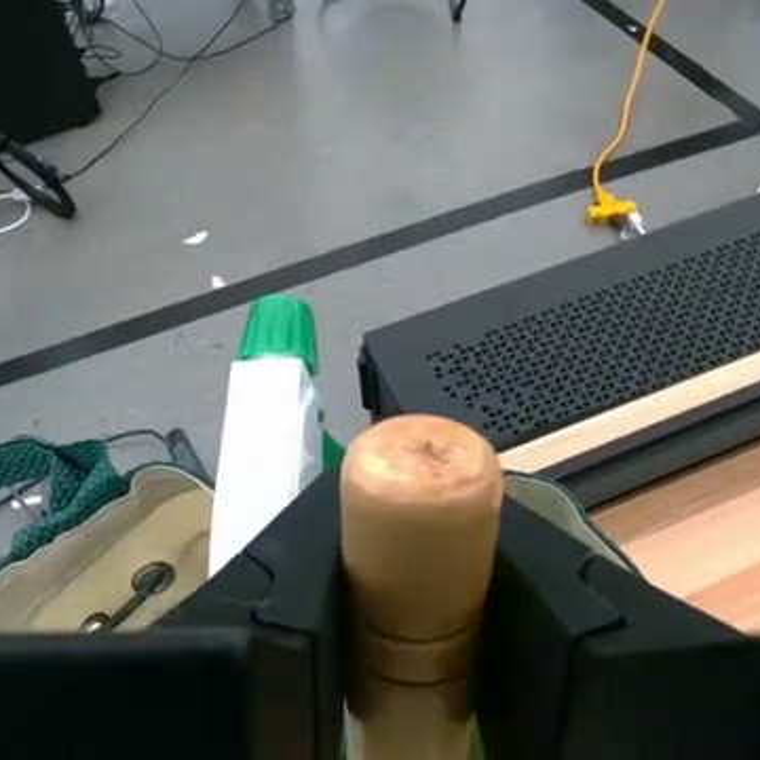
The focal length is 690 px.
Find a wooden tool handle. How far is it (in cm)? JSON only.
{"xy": [423, 486], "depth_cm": 7.1}
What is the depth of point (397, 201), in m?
1.75
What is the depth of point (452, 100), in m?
1.99
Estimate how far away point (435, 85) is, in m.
2.04
